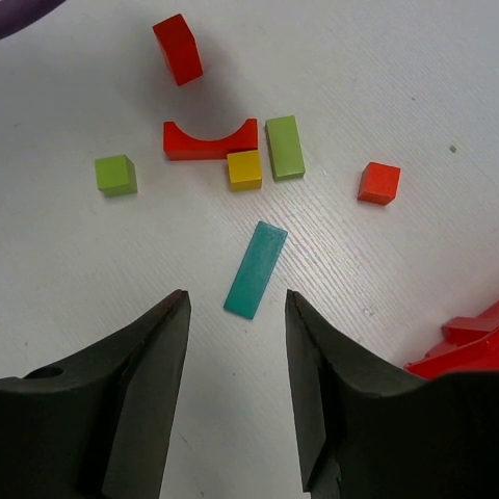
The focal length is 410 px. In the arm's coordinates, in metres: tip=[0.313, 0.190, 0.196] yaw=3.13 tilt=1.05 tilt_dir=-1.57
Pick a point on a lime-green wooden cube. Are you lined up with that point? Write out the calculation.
Lime-green wooden cube: at (115, 175)
Where the gripper would land, going straight down: (247, 311)
Gap right in the picture: about -0.104 m
Gap up in the picture: about 0.105 m
Picture right, in the arm's axes = (cos(yaw), sin(yaw)) = (cos(3.13), sin(3.13)) = (-1.000, 0.012)
Picture up, in the arm's axes = (-sin(yaw), cos(yaw)) = (-0.012, -1.000)
Move = gap right * picture right + gap up * picture up = -0.104 * (-1.000, 0.012) + 0.105 * (-0.012, -1.000) = (0.103, -0.106) m
Goal = tip + move = (0.313, 0.190) + (0.103, -0.106) = (0.416, 0.084) m
Distance to move = sqrt(0.103^2 + (-0.106)^2) = 0.148 m
Lined up (within 0.02 m)? 0.148 >= 0.02, so no
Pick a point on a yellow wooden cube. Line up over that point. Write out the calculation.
Yellow wooden cube: at (244, 169)
Where the gripper would land, going straight down: (247, 311)
Gap right in the picture: about -0.003 m
Gap up in the picture: about 0.109 m
Picture right, in the arm's axes = (cos(yaw), sin(yaw)) = (cos(3.13), sin(3.13)) = (-1.000, 0.012)
Picture up, in the arm's axes = (-sin(yaw), cos(yaw)) = (-0.012, -1.000)
Move = gap right * picture right + gap up * picture up = -0.003 * (-1.000, 0.012) + 0.109 * (-0.012, -1.000) = (0.002, -0.109) m
Goal = tip + move = (0.313, 0.190) + (0.002, -0.109) = (0.315, 0.081) m
Distance to move = sqrt(0.002^2 + (-0.109)^2) = 0.109 m
Lined up before the move (within 0.02 m)? 0.109 >= 0.02, so no
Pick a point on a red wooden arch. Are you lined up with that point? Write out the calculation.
Red wooden arch: at (205, 150)
Where the gripper would land, going straight down: (247, 311)
Gap right in the picture: about -0.035 m
Gap up in the picture: about 0.127 m
Picture right, in the arm's axes = (cos(yaw), sin(yaw)) = (cos(3.13), sin(3.13)) = (-1.000, 0.012)
Picture up, in the arm's axes = (-sin(yaw), cos(yaw)) = (-0.012, -1.000)
Move = gap right * picture right + gap up * picture up = -0.035 * (-1.000, 0.012) + 0.127 * (-0.012, -1.000) = (0.033, -0.127) m
Goal = tip + move = (0.313, 0.190) + (0.033, -0.127) = (0.346, 0.063) m
Distance to move = sqrt(0.033^2 + (-0.127)^2) = 0.131 m
Lined up (within 0.02 m)? 0.131 >= 0.02, so no
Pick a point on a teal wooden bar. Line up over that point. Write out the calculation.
Teal wooden bar: at (255, 268)
Where the gripper would land, going straight down: (247, 311)
Gap right in the picture: about 0.006 m
Gap up in the picture: about 0.034 m
Picture right, in the arm's axes = (cos(yaw), sin(yaw)) = (cos(3.13), sin(3.13)) = (-1.000, 0.012)
Picture up, in the arm's axes = (-sin(yaw), cos(yaw)) = (-0.012, -1.000)
Move = gap right * picture right + gap up * picture up = 0.006 * (-1.000, 0.012) + 0.034 * (-0.012, -1.000) = (-0.006, -0.034) m
Goal = tip + move = (0.313, 0.190) + (-0.006, -0.034) = (0.307, 0.156) m
Distance to move = sqrt((-0.006)^2 + (-0.034)^2) = 0.035 m
Lined up before the move (within 0.02 m)? 0.035 >= 0.02, so no
